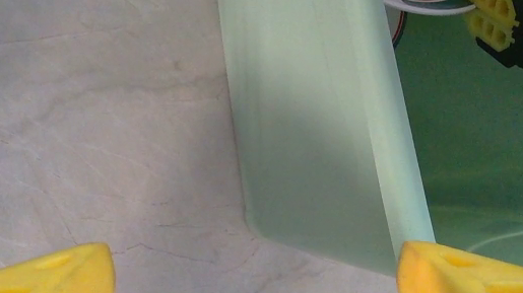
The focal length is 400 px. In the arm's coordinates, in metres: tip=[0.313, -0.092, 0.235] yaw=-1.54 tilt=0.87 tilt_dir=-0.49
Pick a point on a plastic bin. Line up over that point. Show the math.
Plastic bin: at (335, 190)
Spot straight below the gripper: (96, 238)
Gap right in the picture: about 0.097 m
Gap up in the picture: about 0.026 m
Picture right, in the arm's axes = (cos(yaw), sin(yaw)) = (cos(-1.54), sin(-1.54)) = (0.031, -1.000)
Picture up, in the arm's axes = (-sin(yaw), cos(yaw)) = (1.000, 0.031)
Move = gap right * picture right + gap up * picture up = 0.097 * (0.031, -1.000) + 0.026 * (1.000, 0.031) = (0.029, -0.096) m
Goal = tip + move = (0.313, -0.092) + (0.029, -0.096) = (0.342, -0.188) m
Length of the move = sqrt(0.029^2 + (-0.096)^2) = 0.100 m
Already lined up (within 0.02 m)? 0.100 >= 0.02, so no
